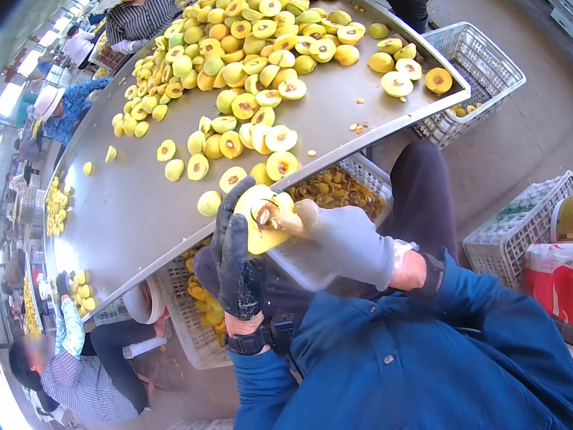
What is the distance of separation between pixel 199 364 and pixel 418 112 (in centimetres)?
98.8

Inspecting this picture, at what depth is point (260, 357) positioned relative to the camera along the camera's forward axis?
289 mm

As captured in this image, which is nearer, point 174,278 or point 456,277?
point 456,277

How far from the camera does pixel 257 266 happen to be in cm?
28.6

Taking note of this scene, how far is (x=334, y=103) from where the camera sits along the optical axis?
1.616 feet

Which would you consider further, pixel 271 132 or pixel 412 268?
pixel 271 132

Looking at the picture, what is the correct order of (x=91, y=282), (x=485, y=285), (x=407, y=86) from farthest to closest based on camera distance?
(x=91, y=282), (x=407, y=86), (x=485, y=285)

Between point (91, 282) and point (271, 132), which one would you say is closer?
point (271, 132)

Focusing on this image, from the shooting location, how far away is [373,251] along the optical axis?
0.242 m

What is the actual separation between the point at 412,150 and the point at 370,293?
29.6 cm

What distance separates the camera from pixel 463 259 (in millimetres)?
687

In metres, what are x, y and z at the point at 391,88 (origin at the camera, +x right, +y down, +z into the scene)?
(0.218, -0.276, 0.417)

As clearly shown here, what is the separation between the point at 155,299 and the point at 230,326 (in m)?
0.707

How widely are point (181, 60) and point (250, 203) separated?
25.25 inches

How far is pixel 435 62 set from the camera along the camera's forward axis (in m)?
0.395

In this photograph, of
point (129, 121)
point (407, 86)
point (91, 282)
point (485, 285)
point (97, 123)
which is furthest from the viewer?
point (97, 123)

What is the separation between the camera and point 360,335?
28.7 cm

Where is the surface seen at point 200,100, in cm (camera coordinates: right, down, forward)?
(-27.4, -35.8, 63.7)

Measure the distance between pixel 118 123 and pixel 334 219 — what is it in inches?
38.64

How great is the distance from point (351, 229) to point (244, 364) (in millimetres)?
240

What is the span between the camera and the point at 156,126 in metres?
0.688

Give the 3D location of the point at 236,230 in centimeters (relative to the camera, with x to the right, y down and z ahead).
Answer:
(-5.0, 1.6, 23.4)

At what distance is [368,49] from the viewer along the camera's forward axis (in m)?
0.503
